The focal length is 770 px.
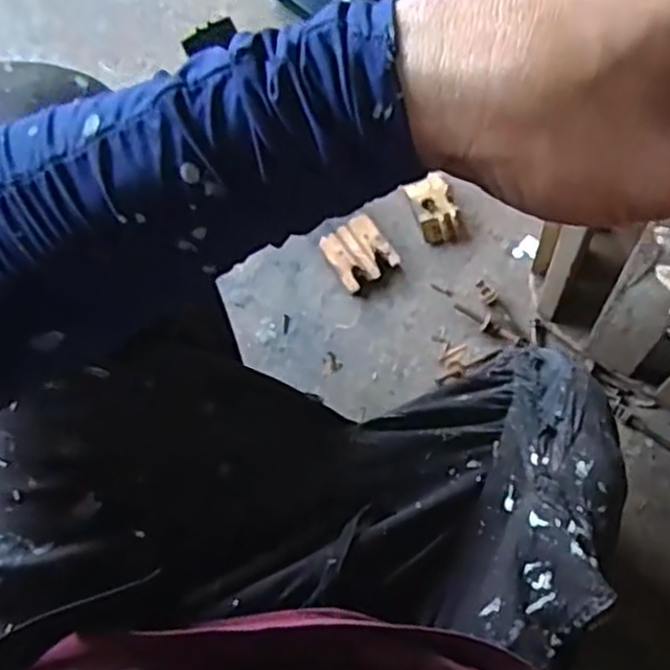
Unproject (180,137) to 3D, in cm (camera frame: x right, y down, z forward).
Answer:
(-4.1, -5.3, 21.4)

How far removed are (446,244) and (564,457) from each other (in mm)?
368

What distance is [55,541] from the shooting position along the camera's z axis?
418mm

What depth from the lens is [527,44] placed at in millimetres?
180

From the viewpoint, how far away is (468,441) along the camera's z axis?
22.12 inches

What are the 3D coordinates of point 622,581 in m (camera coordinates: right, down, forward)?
(0.290, 0.249, 0.741)

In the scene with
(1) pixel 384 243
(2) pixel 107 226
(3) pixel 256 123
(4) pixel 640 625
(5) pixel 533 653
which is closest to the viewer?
(3) pixel 256 123

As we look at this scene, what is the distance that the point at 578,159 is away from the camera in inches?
7.37

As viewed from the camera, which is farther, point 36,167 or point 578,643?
point 578,643

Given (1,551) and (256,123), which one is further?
(1,551)

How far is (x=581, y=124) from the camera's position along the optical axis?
18.3cm

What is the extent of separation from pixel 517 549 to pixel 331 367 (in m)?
0.372

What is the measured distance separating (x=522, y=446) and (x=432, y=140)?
42.2 cm

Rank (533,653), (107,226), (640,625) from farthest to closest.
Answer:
1. (640,625)
2. (533,653)
3. (107,226)

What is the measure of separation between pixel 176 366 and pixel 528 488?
0.269 metres

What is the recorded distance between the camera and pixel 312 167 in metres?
0.208

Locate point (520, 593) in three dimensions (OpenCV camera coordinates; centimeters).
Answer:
(12.7, 17.7, 50.9)

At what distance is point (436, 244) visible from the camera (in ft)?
2.890

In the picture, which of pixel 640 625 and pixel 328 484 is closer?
pixel 328 484

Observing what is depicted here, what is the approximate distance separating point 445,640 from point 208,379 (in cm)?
21.8

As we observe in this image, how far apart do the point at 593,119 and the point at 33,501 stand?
0.346 m

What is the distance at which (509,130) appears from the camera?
0.610ft

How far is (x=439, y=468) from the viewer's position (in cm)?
54.2
